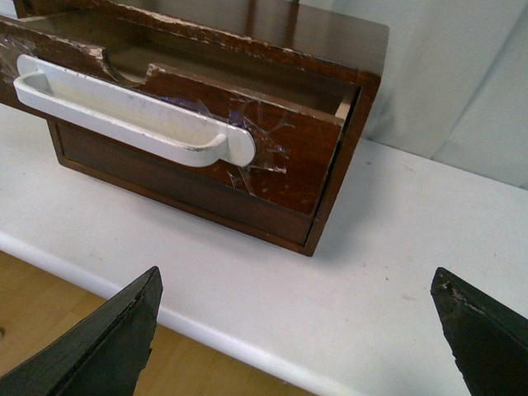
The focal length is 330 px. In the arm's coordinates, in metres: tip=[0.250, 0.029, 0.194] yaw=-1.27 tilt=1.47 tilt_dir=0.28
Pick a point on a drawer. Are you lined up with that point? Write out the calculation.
Drawer: pixel (289, 140)
Spot straight below the gripper: below the image
Error right in the image: about 0.011 m
Error up in the image: about 0.135 m
Image right, in the arm's axes = (cos(yaw), sin(yaw)) = (cos(-1.27), sin(-1.27)) = (0.296, -0.955)
Image up, in the arm's axes = (-sin(yaw), cos(yaw)) = (0.955, 0.296)
Move = error right * image right + error up * image up = 0.011 * (0.296, -0.955) + 0.135 * (0.955, 0.296) = (0.132, 0.029) m
Target = tip + move = (0.250, 0.029) + (0.132, 0.029) = (0.382, 0.058) m
Distance to move = sqrt(0.132^2 + 0.029^2) = 0.135 m
Lined up (within 0.02 m)? 0.135 >= 0.02, so no
